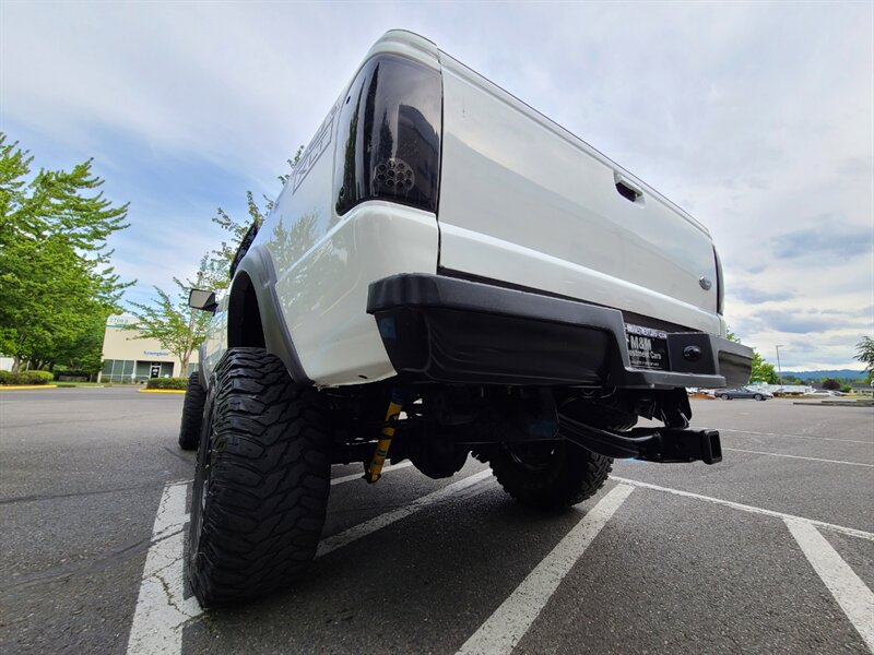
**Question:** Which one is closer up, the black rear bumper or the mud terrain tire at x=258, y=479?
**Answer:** the black rear bumper

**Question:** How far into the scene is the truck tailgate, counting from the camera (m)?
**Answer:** about 1.79 meters

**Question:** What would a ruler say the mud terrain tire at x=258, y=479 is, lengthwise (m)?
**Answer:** about 0.89 meters

